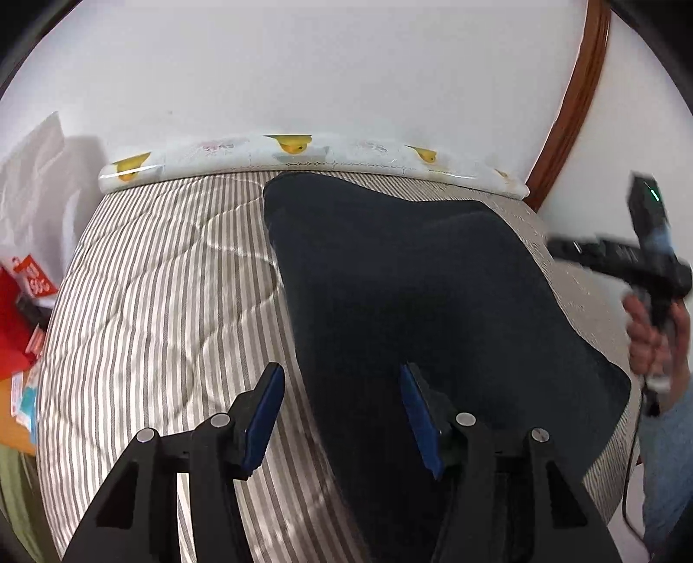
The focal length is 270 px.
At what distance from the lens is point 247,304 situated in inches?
8.06

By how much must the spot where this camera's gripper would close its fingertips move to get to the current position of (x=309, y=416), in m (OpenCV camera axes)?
(-0.023, 0.039, 0.033)

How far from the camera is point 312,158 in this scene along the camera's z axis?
35.6 cm

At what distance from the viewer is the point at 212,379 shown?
0.533 ft

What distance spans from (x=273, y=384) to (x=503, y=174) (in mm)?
643

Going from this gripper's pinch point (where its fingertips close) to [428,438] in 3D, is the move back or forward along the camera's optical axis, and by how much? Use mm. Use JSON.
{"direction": "back", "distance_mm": 55}

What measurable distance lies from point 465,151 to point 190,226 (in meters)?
0.521

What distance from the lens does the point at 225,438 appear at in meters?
0.067

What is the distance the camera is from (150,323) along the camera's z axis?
0.174 m

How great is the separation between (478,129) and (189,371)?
61.3 cm

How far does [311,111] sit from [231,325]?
0.352 m

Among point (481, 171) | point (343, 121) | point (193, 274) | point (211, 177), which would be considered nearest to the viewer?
point (193, 274)

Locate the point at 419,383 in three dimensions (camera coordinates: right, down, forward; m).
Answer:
(0.029, 0.031, 0.098)

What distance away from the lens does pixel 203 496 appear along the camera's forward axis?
0.144 feet

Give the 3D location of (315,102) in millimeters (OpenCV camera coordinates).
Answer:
(-46, -314, 328)

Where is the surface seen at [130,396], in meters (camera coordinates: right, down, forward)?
(-0.152, 0.066, 0.137)

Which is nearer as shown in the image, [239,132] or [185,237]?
[185,237]

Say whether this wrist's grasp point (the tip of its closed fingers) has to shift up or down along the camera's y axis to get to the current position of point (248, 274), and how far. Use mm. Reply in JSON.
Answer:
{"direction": "up", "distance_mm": 60}

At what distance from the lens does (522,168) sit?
0.519 m

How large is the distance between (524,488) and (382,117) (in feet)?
1.620

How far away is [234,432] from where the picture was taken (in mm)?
70

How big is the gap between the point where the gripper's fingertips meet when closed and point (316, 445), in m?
0.062

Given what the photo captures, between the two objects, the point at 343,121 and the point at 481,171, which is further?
the point at 481,171

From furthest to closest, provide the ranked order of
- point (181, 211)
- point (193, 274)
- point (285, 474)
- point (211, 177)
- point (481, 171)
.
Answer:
1. point (481, 171)
2. point (211, 177)
3. point (181, 211)
4. point (193, 274)
5. point (285, 474)

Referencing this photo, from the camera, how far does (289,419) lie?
0.160 metres

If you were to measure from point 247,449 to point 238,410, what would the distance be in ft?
0.058
